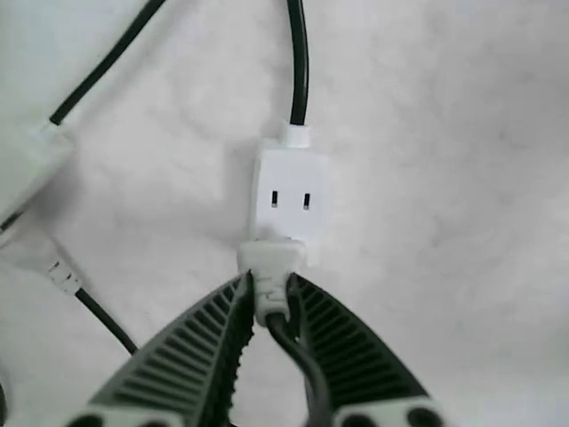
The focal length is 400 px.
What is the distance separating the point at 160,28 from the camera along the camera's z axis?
0.475 ft

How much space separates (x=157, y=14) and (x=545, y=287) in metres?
0.211

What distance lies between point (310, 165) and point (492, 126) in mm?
73

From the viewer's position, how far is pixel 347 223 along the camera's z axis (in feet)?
0.589

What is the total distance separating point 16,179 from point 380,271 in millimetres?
157

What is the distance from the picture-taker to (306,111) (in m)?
0.158

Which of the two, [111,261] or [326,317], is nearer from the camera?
[326,317]

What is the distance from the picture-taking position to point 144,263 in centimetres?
18.4

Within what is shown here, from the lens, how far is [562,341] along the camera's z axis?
21.6cm

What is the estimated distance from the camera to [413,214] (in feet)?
0.582

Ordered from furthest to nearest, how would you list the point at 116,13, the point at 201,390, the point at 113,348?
1. the point at 113,348
2. the point at 116,13
3. the point at 201,390

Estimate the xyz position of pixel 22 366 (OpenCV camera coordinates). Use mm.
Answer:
(-134, 83, 214)

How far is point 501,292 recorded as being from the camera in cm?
19.8

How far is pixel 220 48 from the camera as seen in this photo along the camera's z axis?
0.481 feet

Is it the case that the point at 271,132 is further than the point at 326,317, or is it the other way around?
the point at 271,132

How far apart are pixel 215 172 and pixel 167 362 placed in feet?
0.303

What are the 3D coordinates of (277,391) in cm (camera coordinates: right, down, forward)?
(0.1, 10.2, 22.8)
